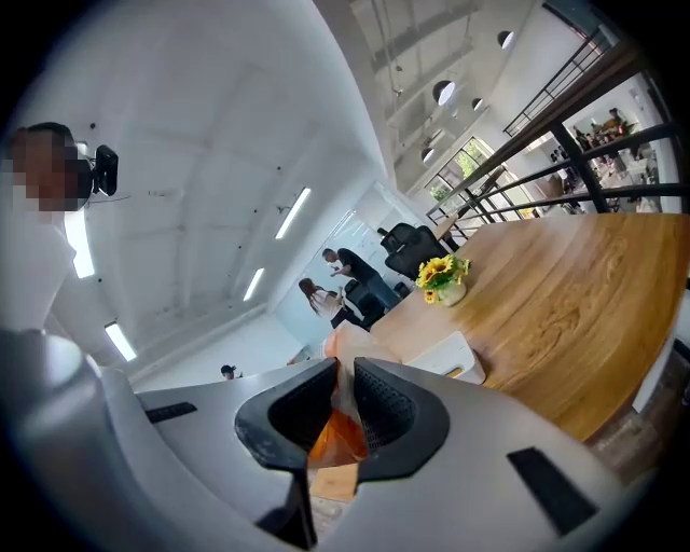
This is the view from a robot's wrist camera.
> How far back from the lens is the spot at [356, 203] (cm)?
365 cm
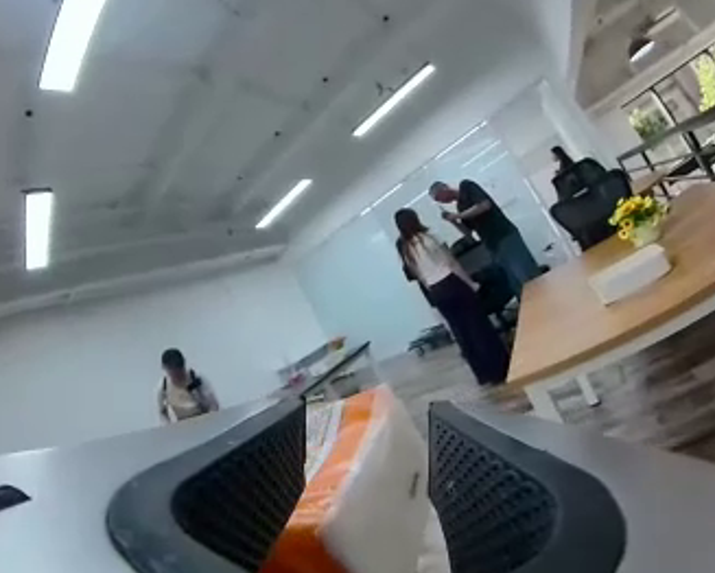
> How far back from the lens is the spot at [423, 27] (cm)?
328 cm
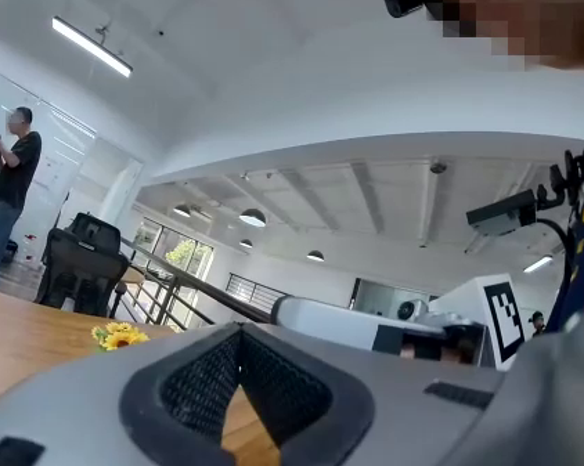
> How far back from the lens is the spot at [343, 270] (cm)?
675 cm
